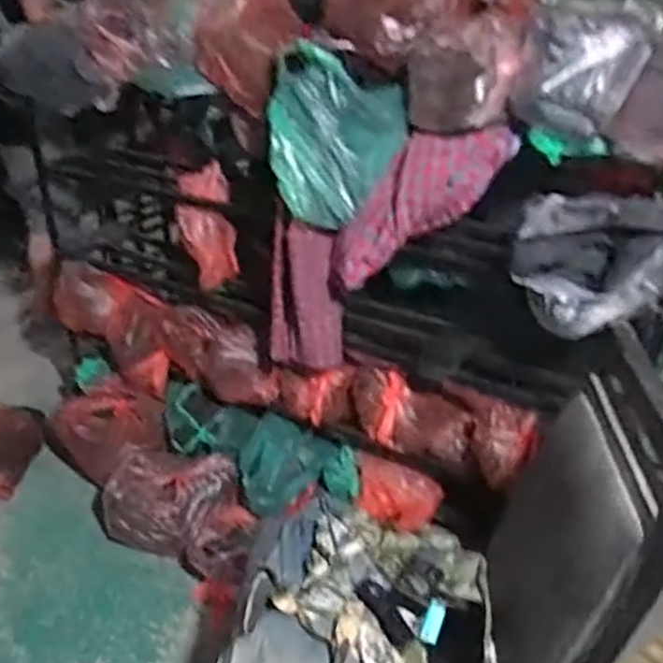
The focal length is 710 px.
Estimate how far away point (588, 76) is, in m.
0.969
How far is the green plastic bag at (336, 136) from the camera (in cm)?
124.2
